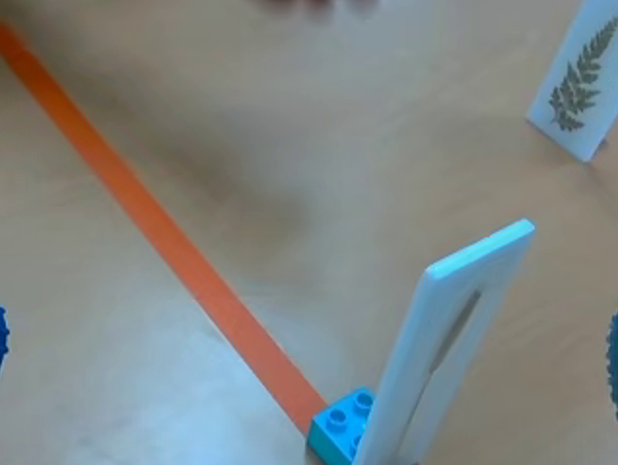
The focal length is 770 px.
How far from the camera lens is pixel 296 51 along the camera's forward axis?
0.566m

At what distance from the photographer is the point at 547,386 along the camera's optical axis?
0.392 metres

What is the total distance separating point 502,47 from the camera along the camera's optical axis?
616mm

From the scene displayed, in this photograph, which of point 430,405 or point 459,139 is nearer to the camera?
point 430,405

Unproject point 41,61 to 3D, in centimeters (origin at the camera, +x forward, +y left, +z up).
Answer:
(51.1, 18.0, 11.5)

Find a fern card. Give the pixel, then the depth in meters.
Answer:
[597, 65], 0.503 meters

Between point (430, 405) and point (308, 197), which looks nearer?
point (430, 405)

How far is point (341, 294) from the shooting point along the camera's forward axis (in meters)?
0.411

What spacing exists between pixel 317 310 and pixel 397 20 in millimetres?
308

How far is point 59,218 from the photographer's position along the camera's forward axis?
0.415 meters

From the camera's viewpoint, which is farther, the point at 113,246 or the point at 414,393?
the point at 113,246

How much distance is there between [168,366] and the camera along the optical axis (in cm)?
36.0

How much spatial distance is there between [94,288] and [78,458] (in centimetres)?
9.6

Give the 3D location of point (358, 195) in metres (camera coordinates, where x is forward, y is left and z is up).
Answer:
(0.469, -0.029, 0.022)

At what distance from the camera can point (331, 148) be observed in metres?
0.495

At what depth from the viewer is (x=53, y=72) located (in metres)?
0.504

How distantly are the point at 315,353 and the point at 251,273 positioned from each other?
0.194ft

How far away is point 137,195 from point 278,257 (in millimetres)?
91
